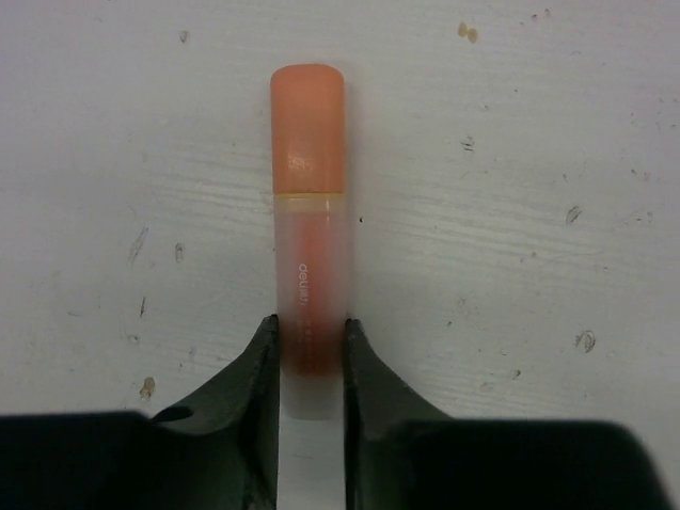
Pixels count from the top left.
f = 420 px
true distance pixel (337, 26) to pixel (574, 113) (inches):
3
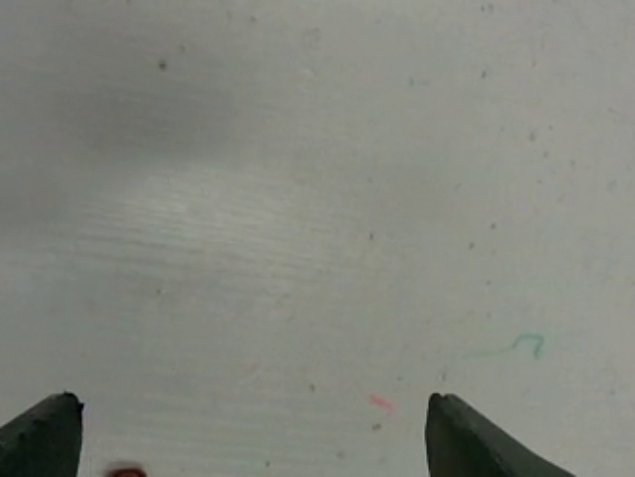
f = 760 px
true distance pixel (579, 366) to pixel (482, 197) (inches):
4
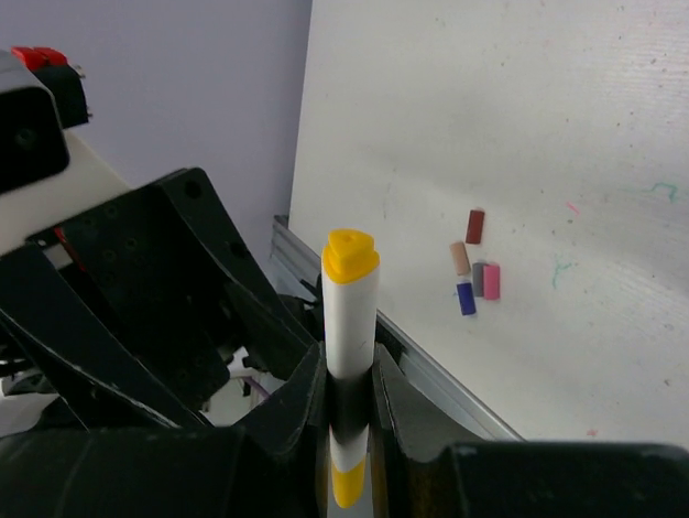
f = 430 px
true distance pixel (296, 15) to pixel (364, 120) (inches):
10
